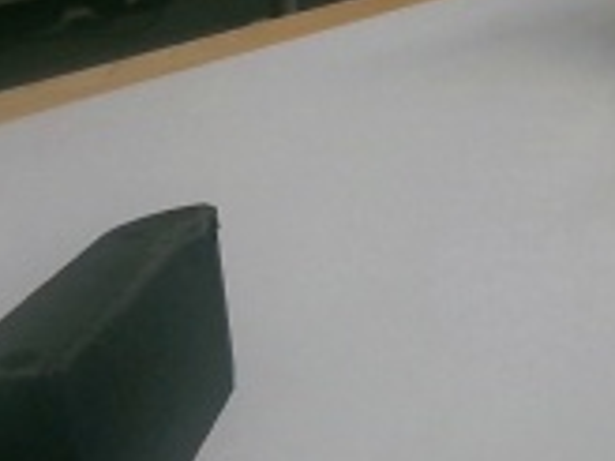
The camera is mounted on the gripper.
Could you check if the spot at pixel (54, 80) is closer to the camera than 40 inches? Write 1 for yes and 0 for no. 1
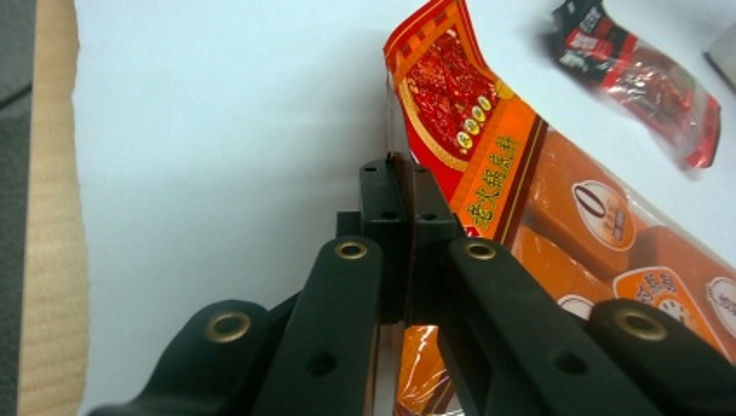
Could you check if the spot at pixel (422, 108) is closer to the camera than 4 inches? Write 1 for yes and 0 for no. 0
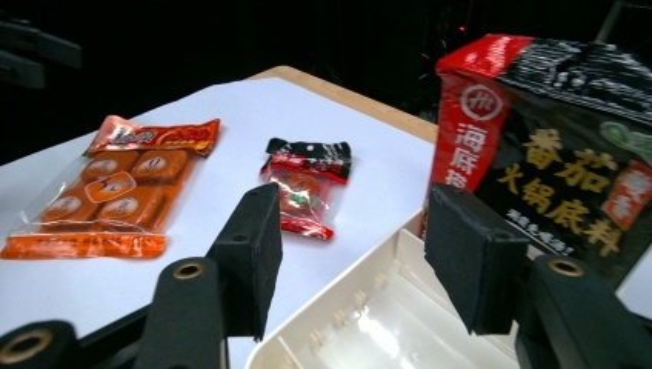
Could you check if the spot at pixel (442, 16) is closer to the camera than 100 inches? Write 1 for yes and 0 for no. 1
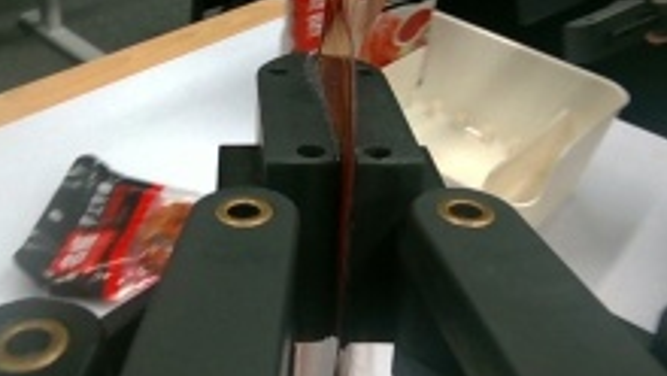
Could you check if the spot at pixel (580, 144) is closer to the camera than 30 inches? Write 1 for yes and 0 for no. 1
